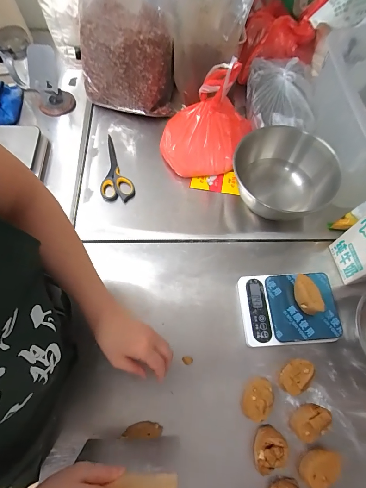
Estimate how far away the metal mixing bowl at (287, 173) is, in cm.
56.2
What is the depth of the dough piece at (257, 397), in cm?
44.2
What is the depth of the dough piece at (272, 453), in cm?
41.1
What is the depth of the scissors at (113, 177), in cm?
62.6
